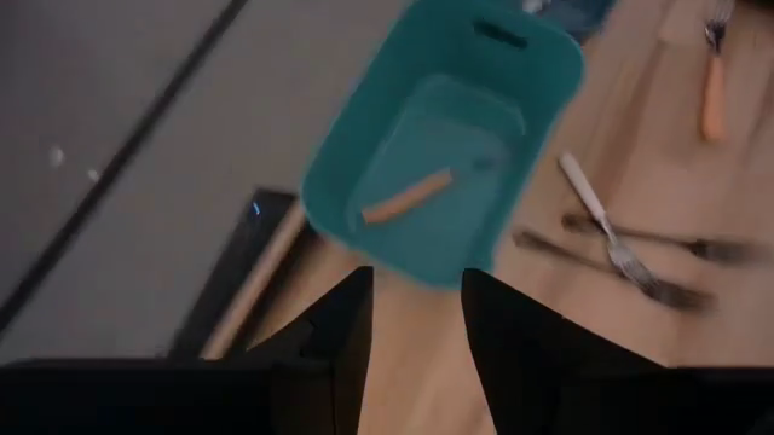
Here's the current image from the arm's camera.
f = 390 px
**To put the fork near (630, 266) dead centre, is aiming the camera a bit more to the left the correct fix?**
no

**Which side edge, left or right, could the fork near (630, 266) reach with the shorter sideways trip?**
right

